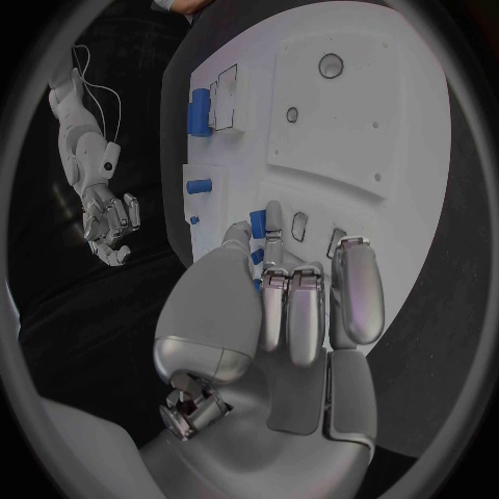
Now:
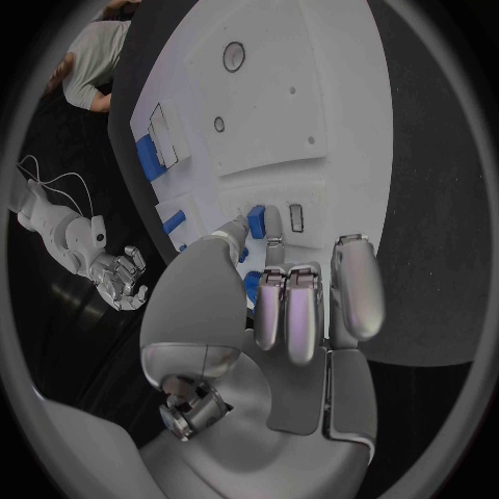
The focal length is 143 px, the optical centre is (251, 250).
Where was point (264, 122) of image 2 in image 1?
[339, 137]
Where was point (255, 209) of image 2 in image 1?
[296, 215]
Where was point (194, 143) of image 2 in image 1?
[255, 121]
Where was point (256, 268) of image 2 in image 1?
hidden
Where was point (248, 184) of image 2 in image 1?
[298, 188]
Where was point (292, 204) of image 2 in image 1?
[338, 228]
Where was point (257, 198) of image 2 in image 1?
[301, 205]
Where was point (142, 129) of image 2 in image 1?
[204, 83]
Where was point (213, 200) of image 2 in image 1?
[251, 186]
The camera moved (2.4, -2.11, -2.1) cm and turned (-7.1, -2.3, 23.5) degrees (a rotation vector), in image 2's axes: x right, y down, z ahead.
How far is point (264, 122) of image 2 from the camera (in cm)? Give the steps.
In image 1: (339, 137)
Lens distortion: too large to triangulate
Depth by eye ≈ 8.8 cm
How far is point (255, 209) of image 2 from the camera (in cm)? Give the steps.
In image 1: (296, 215)
Lens distortion: too large to triangulate
Depth by eye ≈ 12.9 cm
